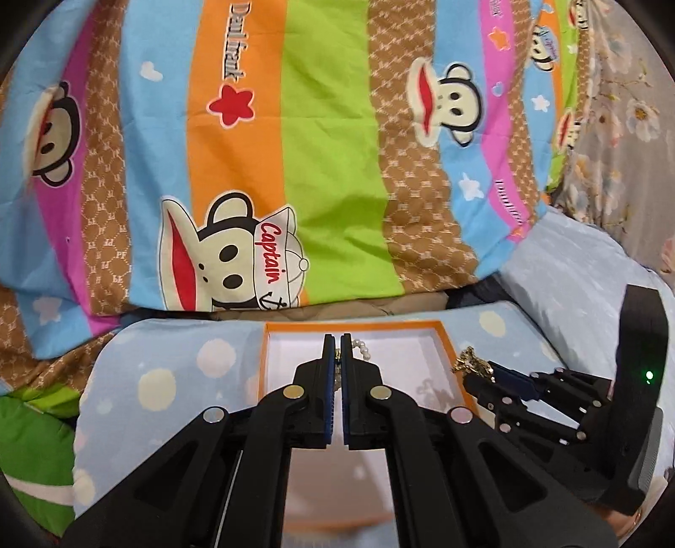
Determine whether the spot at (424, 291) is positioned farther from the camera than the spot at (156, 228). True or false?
True.
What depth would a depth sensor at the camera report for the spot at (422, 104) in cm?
Approximately 38.0 centimeters.
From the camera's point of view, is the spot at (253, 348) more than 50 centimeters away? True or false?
False.
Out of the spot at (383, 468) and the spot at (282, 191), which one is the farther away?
The spot at (282, 191) is further.
